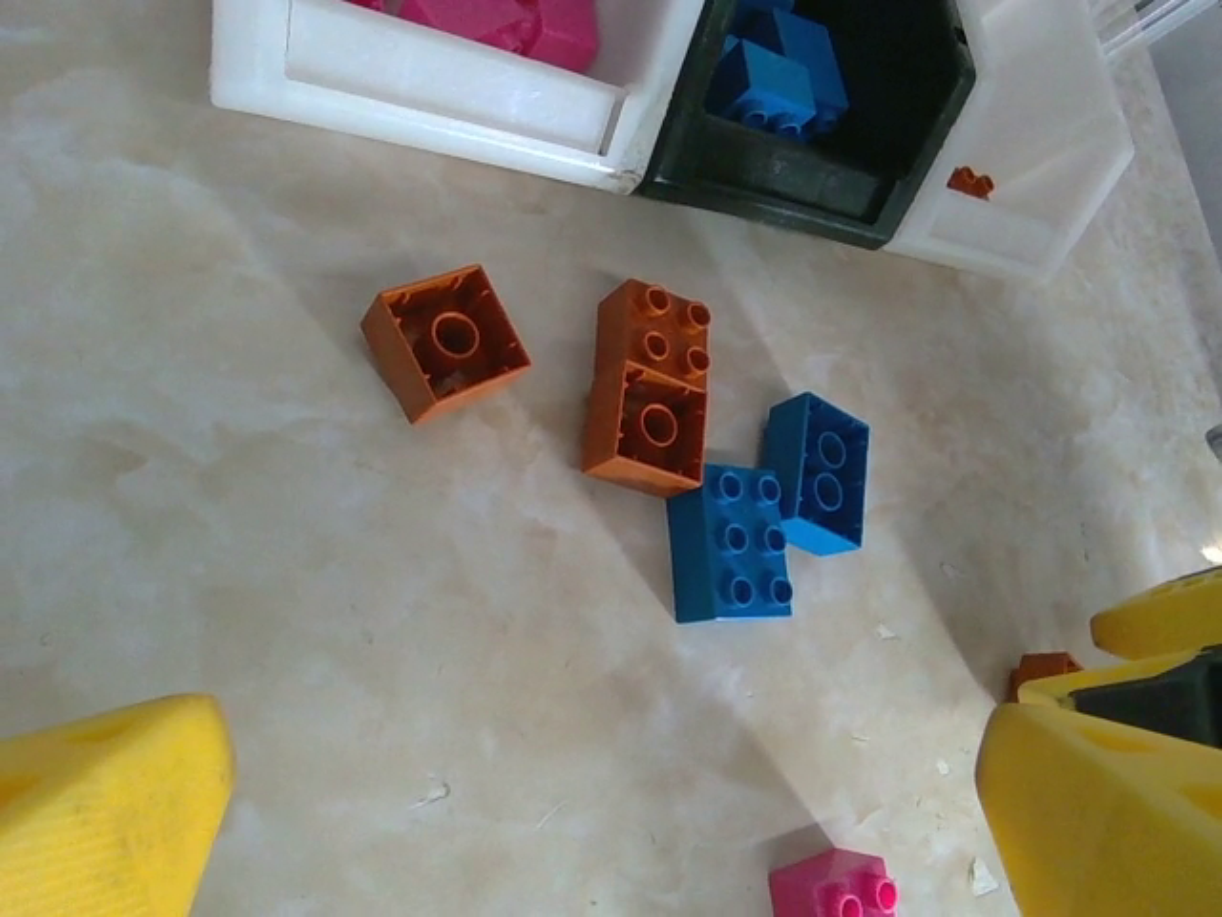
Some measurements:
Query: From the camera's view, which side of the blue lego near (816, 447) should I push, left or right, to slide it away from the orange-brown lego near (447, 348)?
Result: left
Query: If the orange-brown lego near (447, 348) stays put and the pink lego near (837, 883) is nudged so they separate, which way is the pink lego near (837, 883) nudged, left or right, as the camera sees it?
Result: right
